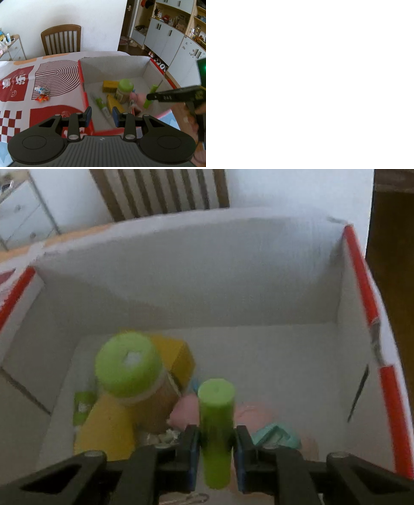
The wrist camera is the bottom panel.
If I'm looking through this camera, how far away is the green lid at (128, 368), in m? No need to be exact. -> Approx. 0.19 m
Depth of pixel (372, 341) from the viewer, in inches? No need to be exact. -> Approx. 6 in
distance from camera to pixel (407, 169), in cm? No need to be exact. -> Approx. 196 cm
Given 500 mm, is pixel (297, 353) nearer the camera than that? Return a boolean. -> True
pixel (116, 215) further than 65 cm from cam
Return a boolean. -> True
